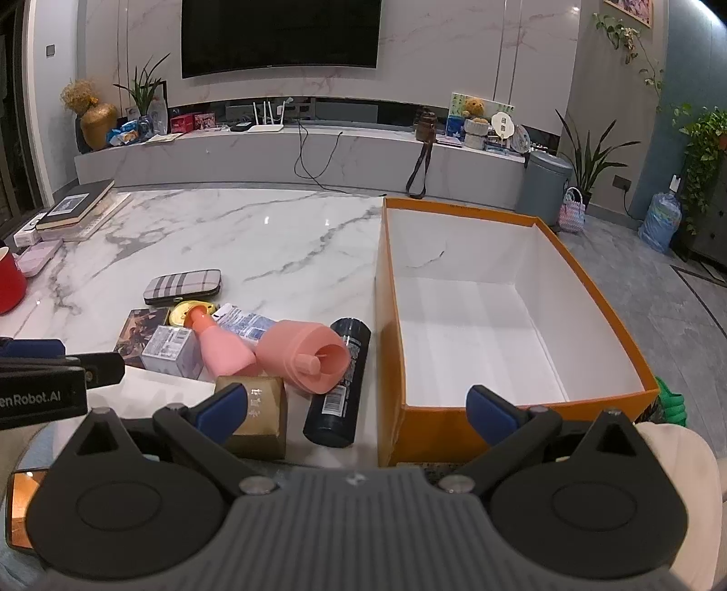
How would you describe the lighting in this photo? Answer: Bright and even indoor lighting.
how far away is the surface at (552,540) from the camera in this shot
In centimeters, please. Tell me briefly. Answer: The camera sees the surface at (552,540) at a depth of 3.8 cm.
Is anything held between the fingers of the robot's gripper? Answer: No, nothing can be seen held in the gripper.
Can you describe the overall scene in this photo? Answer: A robot's dark gripper arms reach toward a pale marble-patterned table in an indoor room. On the table, a group of assorted items, including pink objects and small boxes, sits to the left of an open, empty box with orange sides and a white interior. Behind the table are a long ledge with various items on it, a dark wall-mounted screen and some green plants.
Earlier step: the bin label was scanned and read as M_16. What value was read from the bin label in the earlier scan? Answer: The bin label was read as M_16.
